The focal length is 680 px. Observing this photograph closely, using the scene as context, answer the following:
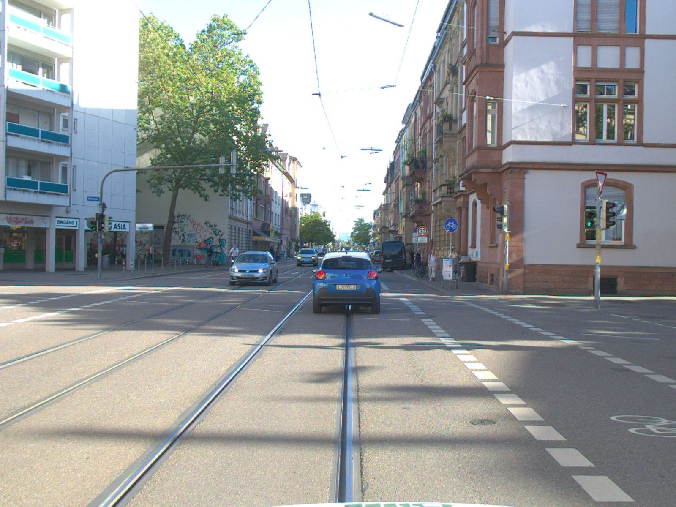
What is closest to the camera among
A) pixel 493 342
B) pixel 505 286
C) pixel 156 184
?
pixel 493 342

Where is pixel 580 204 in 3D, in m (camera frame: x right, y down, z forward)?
(9.46, -1.84, 26.31)

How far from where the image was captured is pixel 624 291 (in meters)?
25.8

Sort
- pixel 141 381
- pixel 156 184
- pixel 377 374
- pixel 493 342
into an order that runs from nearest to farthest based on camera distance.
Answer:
pixel 141 381 < pixel 377 374 < pixel 493 342 < pixel 156 184

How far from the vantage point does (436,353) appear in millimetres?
10309

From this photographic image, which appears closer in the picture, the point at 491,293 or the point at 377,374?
the point at 377,374

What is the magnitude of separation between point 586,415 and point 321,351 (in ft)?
16.2

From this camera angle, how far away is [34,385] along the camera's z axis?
7782mm

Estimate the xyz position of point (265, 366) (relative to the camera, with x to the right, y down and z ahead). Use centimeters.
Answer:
(-96, 144, 913)

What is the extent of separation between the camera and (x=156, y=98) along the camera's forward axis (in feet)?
185

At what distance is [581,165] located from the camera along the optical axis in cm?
2617

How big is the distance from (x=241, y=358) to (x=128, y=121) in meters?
40.5

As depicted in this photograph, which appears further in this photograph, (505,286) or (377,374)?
(505,286)

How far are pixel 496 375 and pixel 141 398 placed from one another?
4204 mm

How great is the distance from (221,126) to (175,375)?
46.6 m

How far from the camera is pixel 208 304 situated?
19121mm

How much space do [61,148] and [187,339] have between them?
31.9m

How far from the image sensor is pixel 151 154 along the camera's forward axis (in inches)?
2461

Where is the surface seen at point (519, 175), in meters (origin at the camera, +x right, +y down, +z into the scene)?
(7.05, -2.87, 26.32)

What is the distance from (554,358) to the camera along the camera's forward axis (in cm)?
989

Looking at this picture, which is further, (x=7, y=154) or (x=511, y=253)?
(x=7, y=154)

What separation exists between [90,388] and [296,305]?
11.8 metres

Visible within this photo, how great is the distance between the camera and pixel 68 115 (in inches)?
1655
